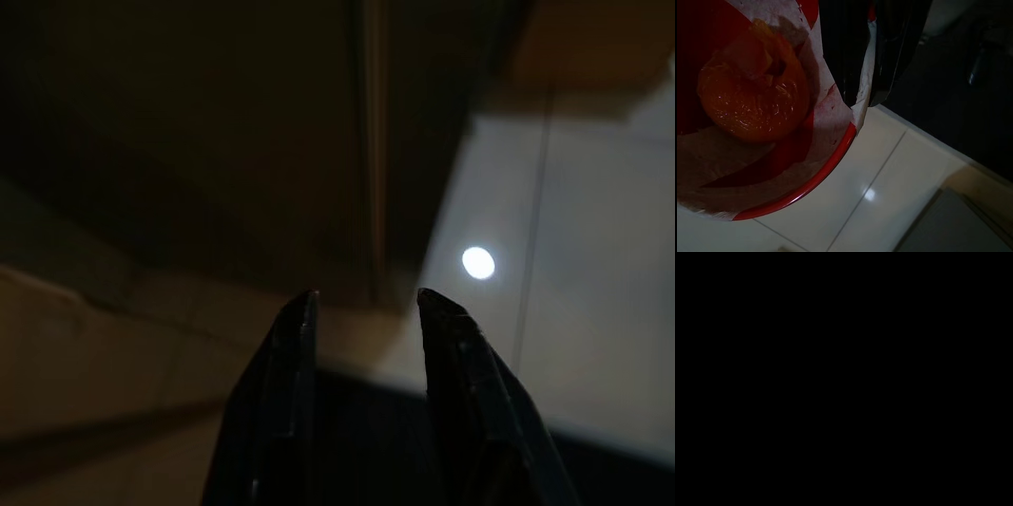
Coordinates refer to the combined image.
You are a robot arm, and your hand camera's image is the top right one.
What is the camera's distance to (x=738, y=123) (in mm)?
154

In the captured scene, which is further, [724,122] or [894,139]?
[894,139]

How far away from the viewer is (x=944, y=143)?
2.277ft

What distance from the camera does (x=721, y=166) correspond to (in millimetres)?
168

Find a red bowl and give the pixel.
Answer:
(808,183)

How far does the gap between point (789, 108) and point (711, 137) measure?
82 mm

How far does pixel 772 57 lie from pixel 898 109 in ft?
1.88

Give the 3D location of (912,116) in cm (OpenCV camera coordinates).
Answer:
(22.2, -4.1, 68.7)

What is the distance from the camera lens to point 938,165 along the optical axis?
2.317ft

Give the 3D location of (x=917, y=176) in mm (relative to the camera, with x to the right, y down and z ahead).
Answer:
(246, 161, 715)

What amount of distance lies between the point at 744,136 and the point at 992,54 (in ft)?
2.40

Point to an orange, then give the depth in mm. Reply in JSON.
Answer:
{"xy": [750, 94], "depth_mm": 153}

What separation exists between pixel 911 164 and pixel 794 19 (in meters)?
0.63

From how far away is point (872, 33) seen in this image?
0.216 ft

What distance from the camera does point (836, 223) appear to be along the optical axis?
754 mm

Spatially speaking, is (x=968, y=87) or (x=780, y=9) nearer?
(x=780, y=9)

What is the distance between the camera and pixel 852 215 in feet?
2.45

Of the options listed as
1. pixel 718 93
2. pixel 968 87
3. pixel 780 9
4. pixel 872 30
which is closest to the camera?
pixel 872 30

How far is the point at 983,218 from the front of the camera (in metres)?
0.49
